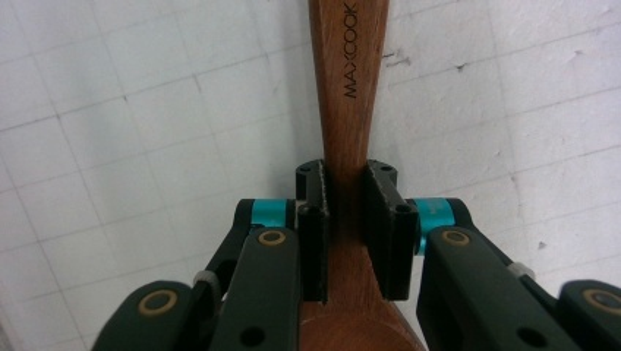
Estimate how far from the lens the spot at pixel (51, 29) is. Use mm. Approximately 101 mm.
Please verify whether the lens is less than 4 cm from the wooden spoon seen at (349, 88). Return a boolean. False
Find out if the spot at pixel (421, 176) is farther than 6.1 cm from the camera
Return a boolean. True
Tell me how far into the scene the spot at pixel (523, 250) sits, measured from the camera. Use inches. 4.4 in.
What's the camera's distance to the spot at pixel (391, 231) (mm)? 68 mm, roughly.
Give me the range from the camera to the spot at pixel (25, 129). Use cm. It's about 10.6 cm away.
